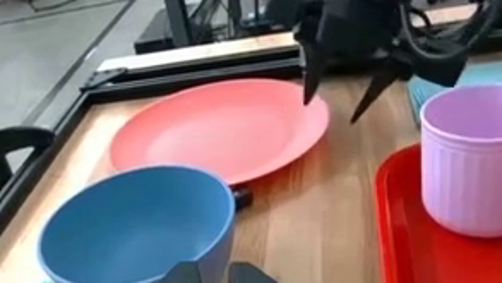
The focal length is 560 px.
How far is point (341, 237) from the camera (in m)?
0.454
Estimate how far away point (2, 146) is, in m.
0.687
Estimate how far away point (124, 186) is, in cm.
47.6
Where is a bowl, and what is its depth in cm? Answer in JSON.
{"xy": [144, 222], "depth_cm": 48.2}
